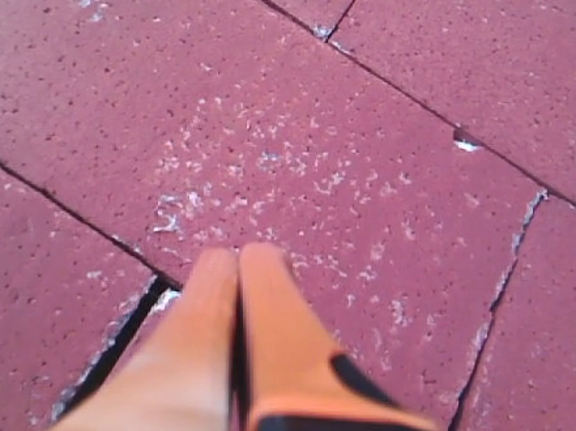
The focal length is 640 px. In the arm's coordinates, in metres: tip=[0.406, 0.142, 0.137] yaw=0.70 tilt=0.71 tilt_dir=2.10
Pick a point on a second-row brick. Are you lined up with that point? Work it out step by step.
Second-row brick: pixel (222, 112)
Where the gripper would land if it went straight down: (190, 320)
Offset right in the image: about 0.009 m
Offset up in the image: about 0.079 m
Image right, in the arm's axes = (cos(yaw), sin(yaw)) = (cos(0.70), sin(0.70)) = (0.765, 0.644)
Image up, in the arm's axes = (-sin(yaw), cos(yaw)) = (-0.644, 0.765)
Move = offset right * image right + offset up * image up = 0.009 * (0.765, 0.644) + 0.079 * (-0.644, 0.765) = (-0.044, 0.066) m
New position = tip + move = (0.406, 0.142) + (-0.044, 0.066) = (0.362, 0.208) m
Distance to move = sqrt((-0.044)^2 + 0.066^2) = 0.079 m
Lined up (within 0.02 m)? 0.079 >= 0.02, so no
